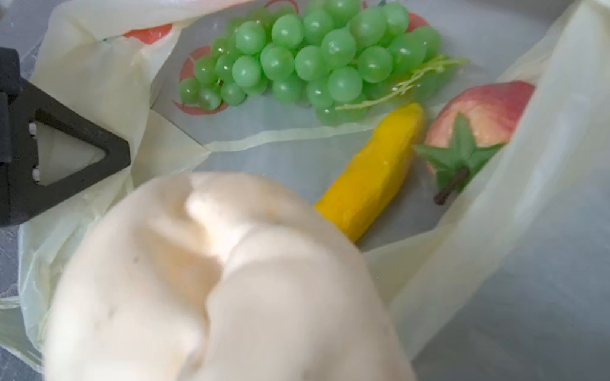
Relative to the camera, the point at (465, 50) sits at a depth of 262 millimetres.
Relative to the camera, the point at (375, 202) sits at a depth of 216 millimetres.
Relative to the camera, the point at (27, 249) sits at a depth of 188 millimetres.
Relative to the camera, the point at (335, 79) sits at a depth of 230 millimetres.
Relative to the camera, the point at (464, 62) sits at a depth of 256 millimetres.
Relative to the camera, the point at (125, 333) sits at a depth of 62 millimetres.
